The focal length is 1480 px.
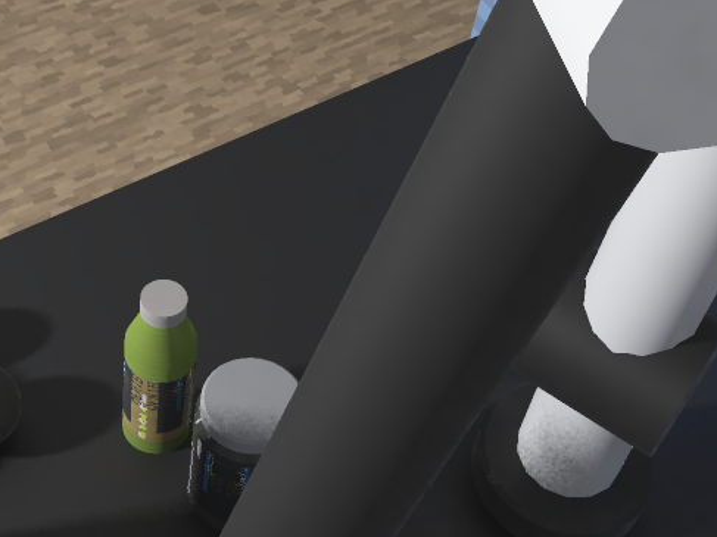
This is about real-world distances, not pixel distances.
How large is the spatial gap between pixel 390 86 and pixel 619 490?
449 millimetres

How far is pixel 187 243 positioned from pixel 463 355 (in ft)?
2.10

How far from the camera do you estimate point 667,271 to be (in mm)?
858

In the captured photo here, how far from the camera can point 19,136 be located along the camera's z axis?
2.39 meters

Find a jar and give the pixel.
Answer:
[233, 431]

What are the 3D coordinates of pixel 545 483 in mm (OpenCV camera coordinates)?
(131, 151, 1032)

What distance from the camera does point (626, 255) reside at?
0.87 meters

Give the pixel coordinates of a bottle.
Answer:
(159, 370)

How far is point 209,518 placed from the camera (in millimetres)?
1009

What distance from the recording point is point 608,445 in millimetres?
983

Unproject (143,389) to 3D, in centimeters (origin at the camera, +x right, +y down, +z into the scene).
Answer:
(-14.4, 8.1, 99.0)

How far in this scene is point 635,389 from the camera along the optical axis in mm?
909

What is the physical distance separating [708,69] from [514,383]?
71.4 cm

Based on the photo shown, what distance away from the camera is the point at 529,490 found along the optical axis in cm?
103.4

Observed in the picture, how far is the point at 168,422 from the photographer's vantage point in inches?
40.27
